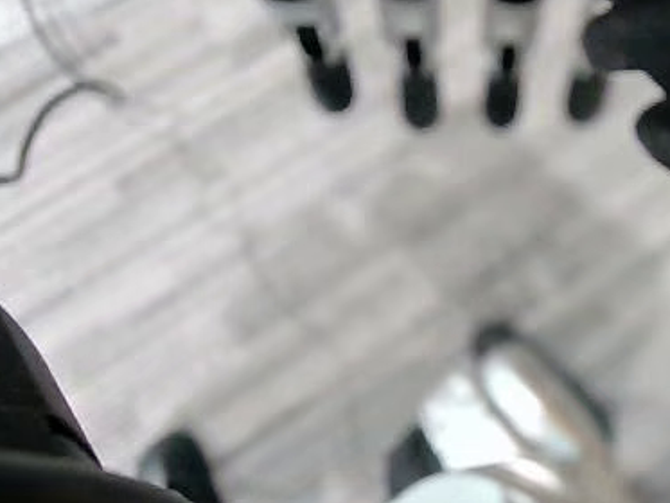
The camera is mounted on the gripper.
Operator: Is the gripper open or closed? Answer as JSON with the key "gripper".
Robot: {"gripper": "open"}
Operator: Range to the striped floor at (x=119, y=141) in cm? Number only.
Robot: 59.9
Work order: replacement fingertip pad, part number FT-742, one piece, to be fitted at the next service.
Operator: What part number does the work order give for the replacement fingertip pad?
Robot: The part number is FT-742.
Operator: In this picture, how far from the camera is point (x=503, y=164) in cm? Number only.
Robot: 54.6
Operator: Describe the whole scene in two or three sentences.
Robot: The blurry view looks down at a pale grey floor with a wood-plank pattern. Robot fingers with black tips reach in from the top, and shiny silver and black parts show at the bottom. A thin, dark, curved cord-like thing is at the upper left.
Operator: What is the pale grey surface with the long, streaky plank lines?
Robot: It is a floor with a wood-plank look.
